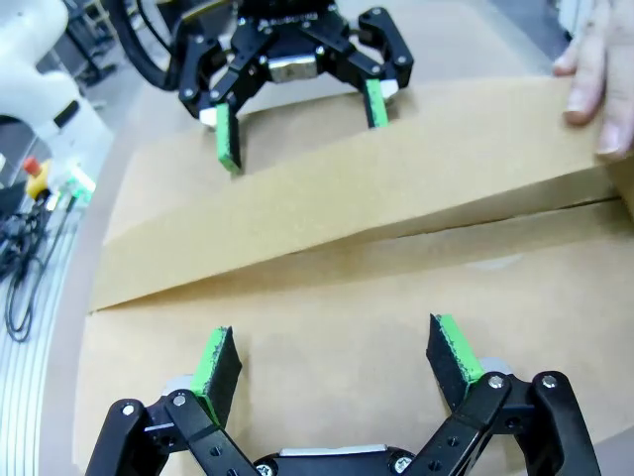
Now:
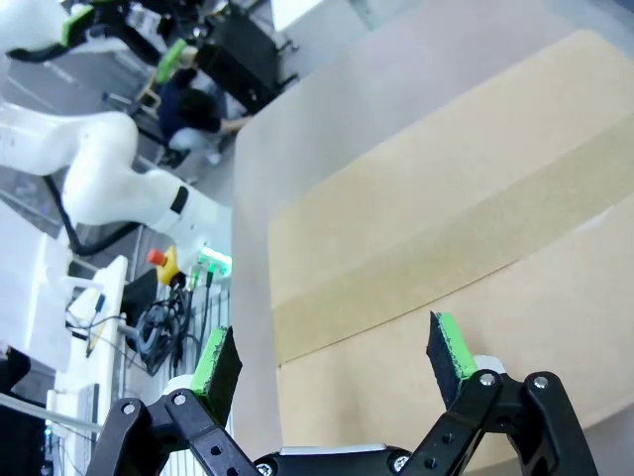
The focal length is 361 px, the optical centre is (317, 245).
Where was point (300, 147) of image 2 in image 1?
hidden
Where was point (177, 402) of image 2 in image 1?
on the gripper
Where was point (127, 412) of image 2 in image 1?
on the gripper
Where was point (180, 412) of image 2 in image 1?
on the gripper
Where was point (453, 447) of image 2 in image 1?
on the gripper
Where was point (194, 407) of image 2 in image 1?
on the gripper
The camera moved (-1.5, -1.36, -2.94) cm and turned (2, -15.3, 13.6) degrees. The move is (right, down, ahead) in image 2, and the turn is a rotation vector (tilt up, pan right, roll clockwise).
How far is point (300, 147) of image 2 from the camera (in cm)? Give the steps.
In image 1: hidden, so can't triangulate
Depth ~ 49.9 cm
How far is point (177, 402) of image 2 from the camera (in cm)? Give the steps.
In image 1: it moves with the camera, so can't triangulate
Depth ~ 10.0 cm
